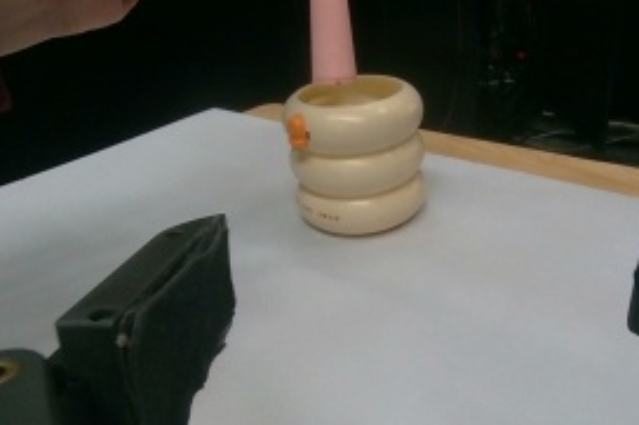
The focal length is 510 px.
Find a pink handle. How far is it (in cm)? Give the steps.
Location: (332, 8)
Edges: (312, 10), (349, 9)
Size in pixels = sqrt((349 - 312)**2 + (10 - 9)**2) = 37 px
True size ~ 2.5 cm
Depth = focal length * true size / size in pixels = 510 * 2.5 / 37 = 34.5 cm
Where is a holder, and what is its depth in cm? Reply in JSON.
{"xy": [355, 158], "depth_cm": 35.2}
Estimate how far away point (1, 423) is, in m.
0.051
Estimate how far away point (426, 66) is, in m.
1.610
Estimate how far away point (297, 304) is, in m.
0.323
